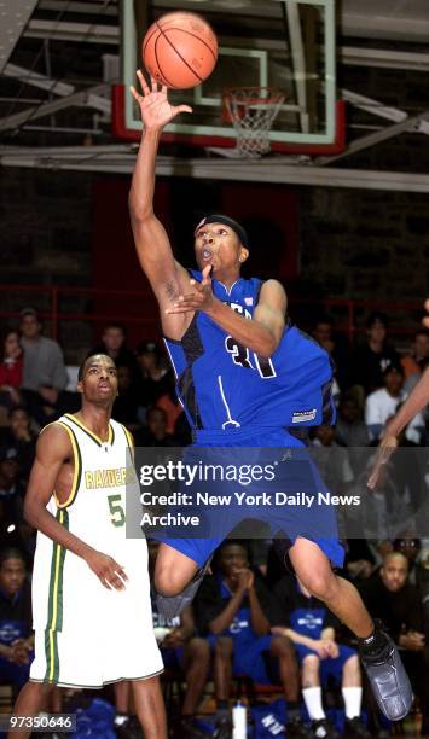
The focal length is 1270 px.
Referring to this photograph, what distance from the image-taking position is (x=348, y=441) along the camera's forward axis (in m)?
12.0

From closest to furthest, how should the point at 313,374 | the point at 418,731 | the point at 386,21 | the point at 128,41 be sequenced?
1. the point at 313,374
2. the point at 418,731
3. the point at 128,41
4. the point at 386,21

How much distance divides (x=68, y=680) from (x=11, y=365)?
261 inches

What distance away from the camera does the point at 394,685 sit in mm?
5848

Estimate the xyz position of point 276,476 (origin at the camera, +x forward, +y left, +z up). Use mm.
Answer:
(5621, -273, -473)

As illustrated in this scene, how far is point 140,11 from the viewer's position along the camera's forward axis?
11.4m

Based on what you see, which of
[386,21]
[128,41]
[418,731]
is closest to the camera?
[418,731]

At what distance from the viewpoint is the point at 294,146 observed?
11.7 metres

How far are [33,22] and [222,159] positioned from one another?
2.78 metres

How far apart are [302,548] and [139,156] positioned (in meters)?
1.81

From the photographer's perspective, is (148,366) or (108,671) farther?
(148,366)

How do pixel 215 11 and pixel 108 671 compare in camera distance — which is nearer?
pixel 108 671

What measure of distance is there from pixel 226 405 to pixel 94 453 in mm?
1148

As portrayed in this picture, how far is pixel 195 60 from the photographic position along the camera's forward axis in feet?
20.4

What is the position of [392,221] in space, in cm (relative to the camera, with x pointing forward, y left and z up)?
(1775, -248, 207)

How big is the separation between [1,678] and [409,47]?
1084cm

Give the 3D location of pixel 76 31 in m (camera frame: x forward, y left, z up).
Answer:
(15.32, 1.66, 4.07)

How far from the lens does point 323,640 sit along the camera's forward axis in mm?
9242

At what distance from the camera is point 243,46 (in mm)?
12203

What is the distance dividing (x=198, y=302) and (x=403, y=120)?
11.4m

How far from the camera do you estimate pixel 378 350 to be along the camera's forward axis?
13.4m

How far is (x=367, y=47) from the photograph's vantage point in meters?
16.6
